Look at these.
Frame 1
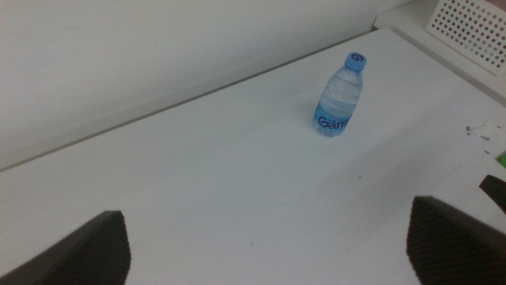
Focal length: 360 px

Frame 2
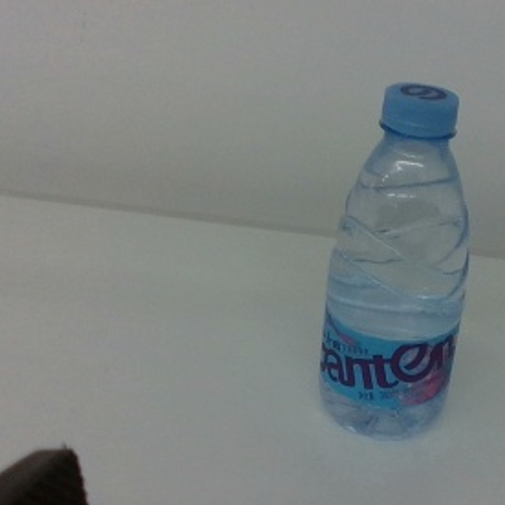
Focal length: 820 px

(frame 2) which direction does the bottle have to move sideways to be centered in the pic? left
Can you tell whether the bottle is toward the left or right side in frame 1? right
